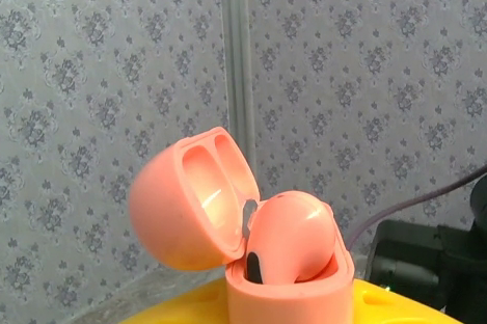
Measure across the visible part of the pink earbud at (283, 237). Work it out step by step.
Physical size ≈ 1.5 cm
Opposite edges: (249, 237), (334, 237)
Size in pixels = 334 - 249 = 85 px
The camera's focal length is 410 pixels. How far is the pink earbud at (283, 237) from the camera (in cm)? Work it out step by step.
Distance = focal length × physical size / size in pixels = 410 × 1.5 / 85 = 7.2 cm
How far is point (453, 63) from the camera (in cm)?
67.2
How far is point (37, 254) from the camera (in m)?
0.581
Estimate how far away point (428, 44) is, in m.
0.685
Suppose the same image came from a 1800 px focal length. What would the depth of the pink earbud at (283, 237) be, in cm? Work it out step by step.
Distance = focal length × physical size / size in pixels = 1800 × 1.5 / 85 = 31.8 cm
